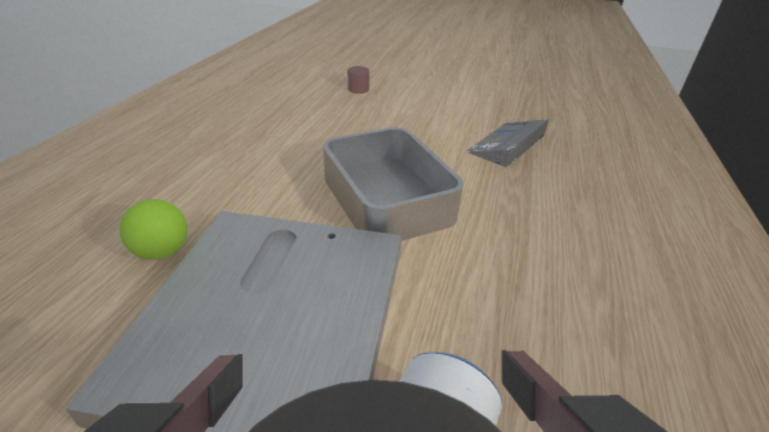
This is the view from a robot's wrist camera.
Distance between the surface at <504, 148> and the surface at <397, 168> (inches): 4.7
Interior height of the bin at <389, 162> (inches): 1.3
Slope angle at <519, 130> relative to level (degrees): 23
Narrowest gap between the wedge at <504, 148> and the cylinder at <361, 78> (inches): 7.7
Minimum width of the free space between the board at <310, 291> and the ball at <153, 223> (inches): 0.5
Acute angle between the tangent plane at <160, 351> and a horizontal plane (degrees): 0
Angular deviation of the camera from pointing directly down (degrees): 53
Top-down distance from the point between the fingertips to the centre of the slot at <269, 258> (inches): 6.6
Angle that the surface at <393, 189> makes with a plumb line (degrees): 90
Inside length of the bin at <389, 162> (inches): 4.7
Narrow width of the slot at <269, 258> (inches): 0.9
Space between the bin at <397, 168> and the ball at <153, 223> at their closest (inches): 5.1
